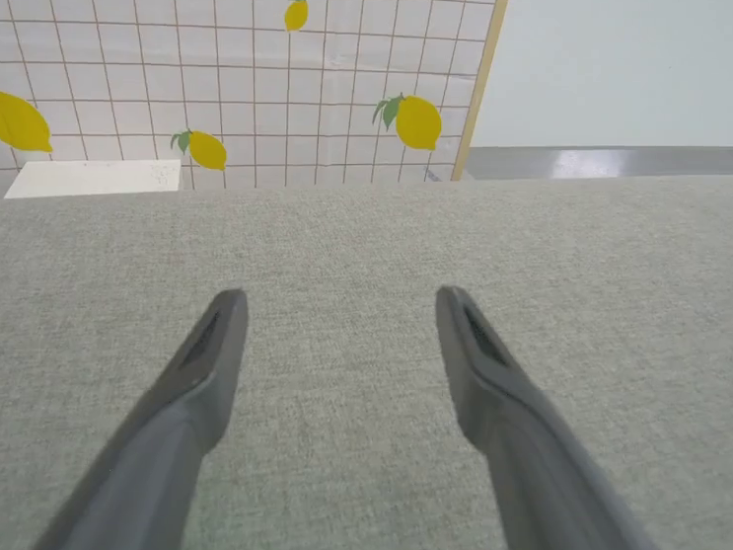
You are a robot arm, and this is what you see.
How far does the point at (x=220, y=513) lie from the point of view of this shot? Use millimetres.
113

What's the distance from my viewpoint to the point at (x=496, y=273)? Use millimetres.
209

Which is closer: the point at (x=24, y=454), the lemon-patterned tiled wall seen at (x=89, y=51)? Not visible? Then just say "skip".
point at (x=24, y=454)

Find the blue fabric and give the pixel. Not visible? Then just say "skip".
skip

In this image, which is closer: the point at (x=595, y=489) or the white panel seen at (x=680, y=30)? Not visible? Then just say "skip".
point at (x=595, y=489)

